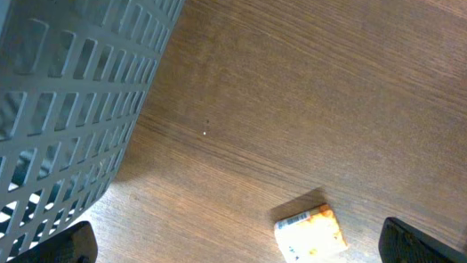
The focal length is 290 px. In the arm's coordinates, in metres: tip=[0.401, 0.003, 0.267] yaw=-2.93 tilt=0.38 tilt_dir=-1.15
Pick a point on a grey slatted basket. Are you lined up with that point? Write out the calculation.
Grey slatted basket: pixel (62, 36)
Spot straight below the gripper: (257, 143)
Offset right in the image ~ -0.100 m
Offset up in the image ~ 0.080 m
Image right, in the arm's axes = (cos(yaw), sin(yaw)) = (cos(-2.93), sin(-2.93)) = (-0.978, -0.210)
Image up, in the arm's axes = (-sin(yaw), cos(yaw)) = (0.210, -0.978)
Move = offset right * image right + offset up * image up = -0.100 * (-0.978, -0.210) + 0.080 * (0.210, -0.978) = (0.115, -0.057) m
Goal = tip + move = (0.401, 0.003) + (0.115, -0.057) = (0.516, -0.054) m
Distance to move = sqrt(0.115**2 + (-0.057)**2) = 0.128 m
Lined up (within 0.02 m)? 0.128 >= 0.02, so no
